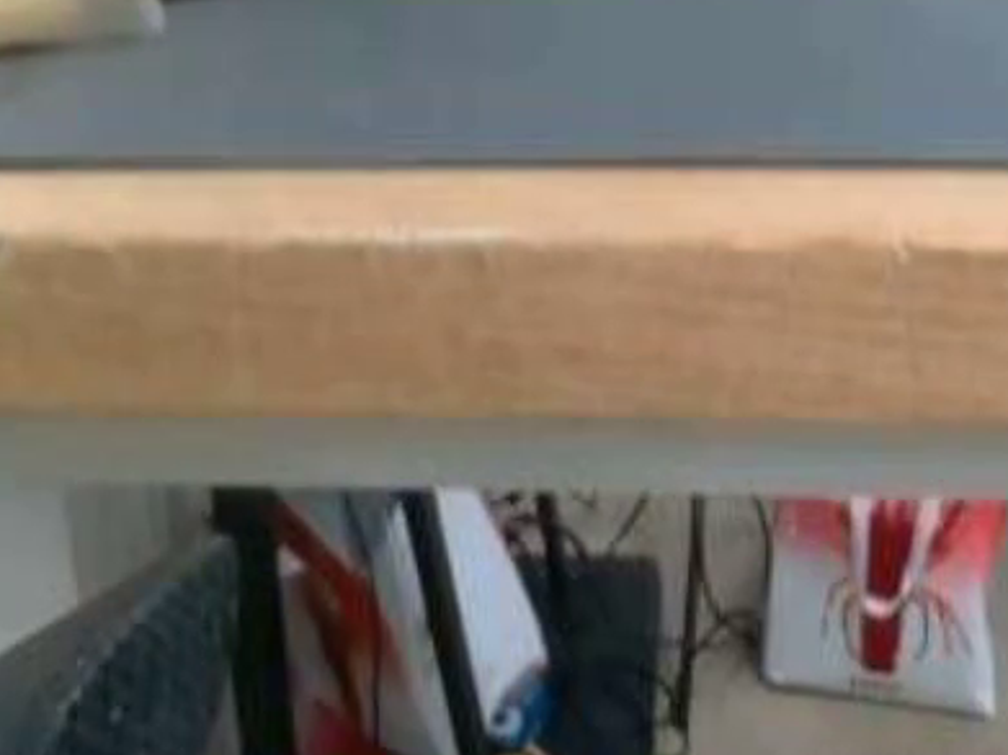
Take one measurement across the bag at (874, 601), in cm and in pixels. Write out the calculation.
True size ≈ 25.7 cm
Endpoints: (770, 594), (986, 609)
Apparent size = sqrt((986 - 770)^2 + (609 - 594)^2) = 217 px
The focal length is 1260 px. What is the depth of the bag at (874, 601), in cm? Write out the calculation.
Distance from the camera = focal length * true size / apparent size = 1260 * 25.7 / 217 = 149.2 cm
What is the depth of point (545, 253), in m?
0.167
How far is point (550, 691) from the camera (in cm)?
140.3
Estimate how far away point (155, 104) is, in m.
0.242
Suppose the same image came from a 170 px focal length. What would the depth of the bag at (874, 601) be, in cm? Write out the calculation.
Distance from the camera = focal length * true size / apparent size = 170 * 25.7 / 217 = 20.1 cm
